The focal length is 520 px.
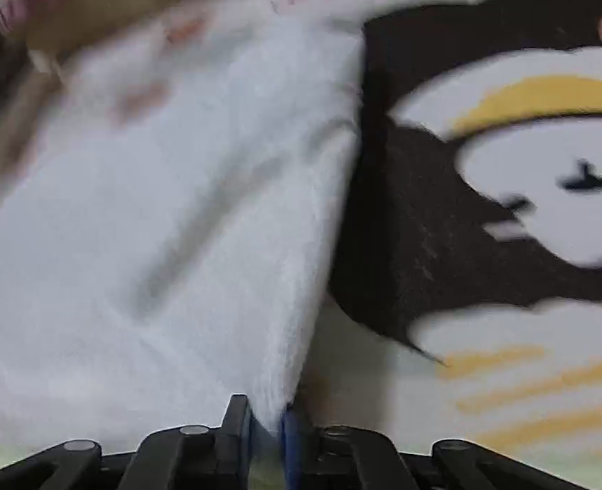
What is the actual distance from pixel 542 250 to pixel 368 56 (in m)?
0.19

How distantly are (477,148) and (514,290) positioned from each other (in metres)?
0.08

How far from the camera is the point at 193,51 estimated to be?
46.7 centimetres

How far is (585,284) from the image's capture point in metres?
0.18

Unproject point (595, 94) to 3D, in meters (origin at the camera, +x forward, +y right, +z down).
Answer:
(0.228, 0.149, -0.078)

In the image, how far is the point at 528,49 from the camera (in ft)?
0.88

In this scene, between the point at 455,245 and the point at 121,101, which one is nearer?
the point at 455,245

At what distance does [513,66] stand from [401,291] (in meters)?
0.15

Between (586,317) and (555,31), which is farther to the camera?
(555,31)

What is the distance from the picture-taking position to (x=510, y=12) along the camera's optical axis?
29.5 cm

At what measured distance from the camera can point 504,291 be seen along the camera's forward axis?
0.638ft

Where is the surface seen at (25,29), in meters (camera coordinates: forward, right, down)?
(0.622, -0.379, -0.313)

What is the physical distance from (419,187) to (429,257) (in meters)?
0.04

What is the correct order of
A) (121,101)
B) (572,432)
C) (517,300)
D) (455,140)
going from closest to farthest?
(572,432) → (517,300) → (455,140) → (121,101)

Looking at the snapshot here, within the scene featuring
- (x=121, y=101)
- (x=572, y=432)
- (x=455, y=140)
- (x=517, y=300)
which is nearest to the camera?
(x=572, y=432)

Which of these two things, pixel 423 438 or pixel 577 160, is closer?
pixel 423 438

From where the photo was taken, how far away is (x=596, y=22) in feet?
0.85

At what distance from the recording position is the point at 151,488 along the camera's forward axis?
0.07 m

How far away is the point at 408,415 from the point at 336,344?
4.5 cm

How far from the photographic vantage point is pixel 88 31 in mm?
645

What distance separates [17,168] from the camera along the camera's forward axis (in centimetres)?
51.7

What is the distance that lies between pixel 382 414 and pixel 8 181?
499mm

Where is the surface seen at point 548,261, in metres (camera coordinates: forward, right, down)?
(0.192, 0.098, 0.005)
